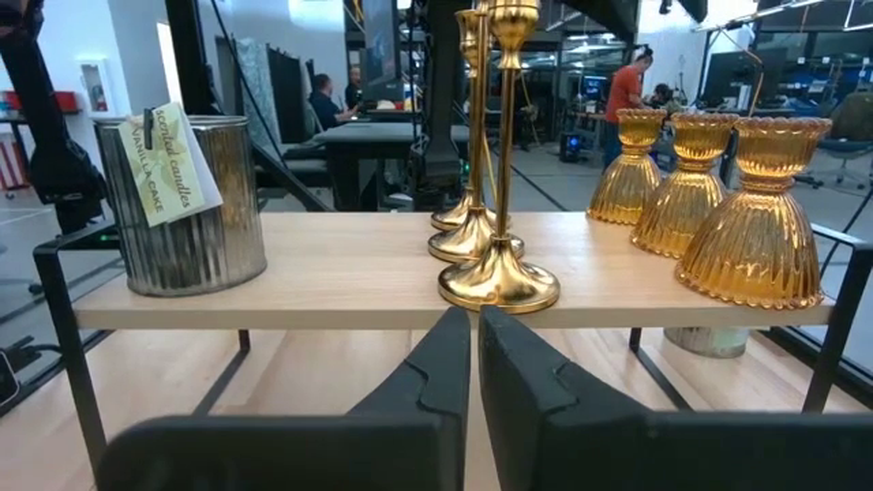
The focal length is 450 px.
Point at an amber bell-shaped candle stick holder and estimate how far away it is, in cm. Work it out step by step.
Location: (750, 259)
Endpoints: (747, 304), (756, 119)
Apparent size = sqrt((756 - 747)^2 + (304 - 119)^2) = 185 px
True size ≈ 9.6 cm
Depth = focal length * true size / apparent size = 450 * 9.6 / 185 = 23.4 cm
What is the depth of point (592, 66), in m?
4.72
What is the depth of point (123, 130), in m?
0.22
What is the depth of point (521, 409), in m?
0.07
